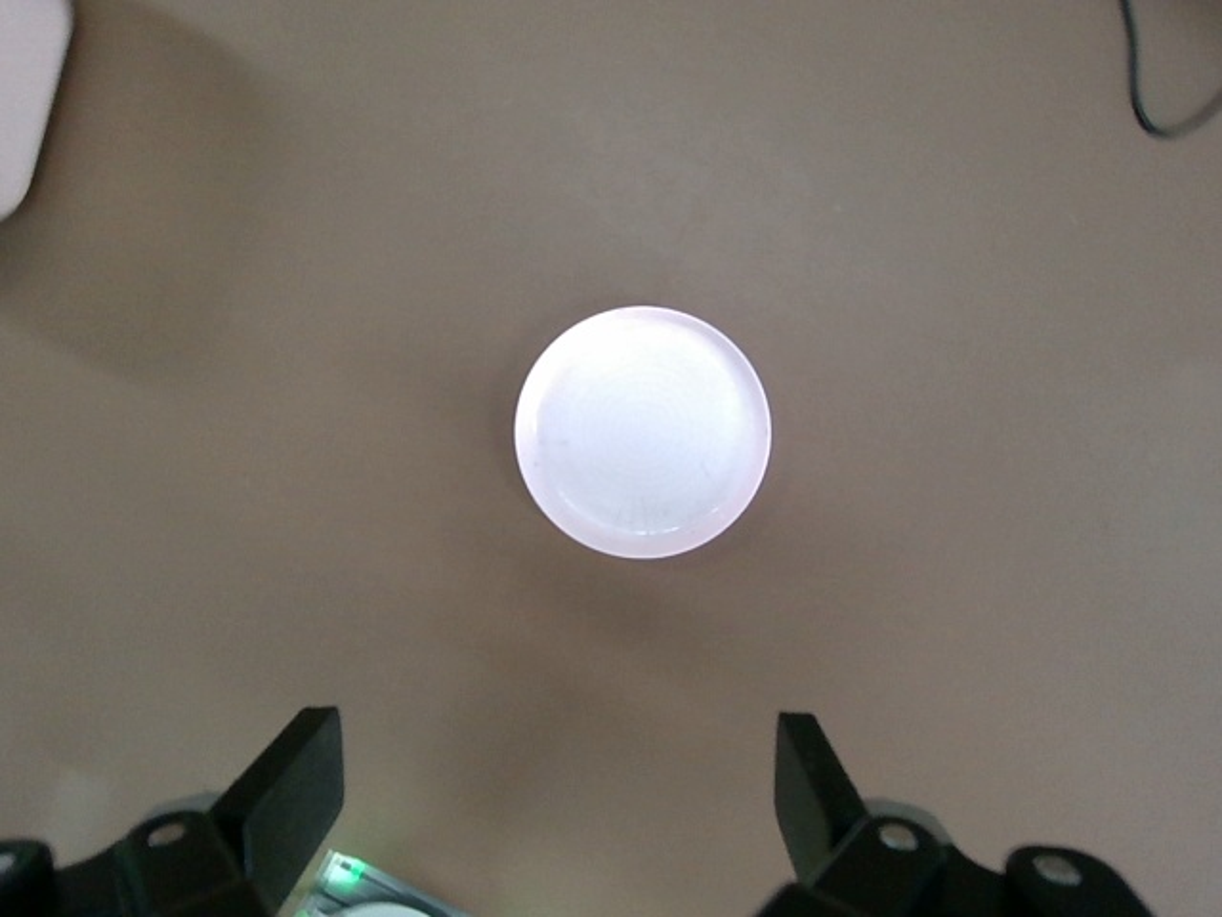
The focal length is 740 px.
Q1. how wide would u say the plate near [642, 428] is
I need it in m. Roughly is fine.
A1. I'd estimate 0.18 metres.

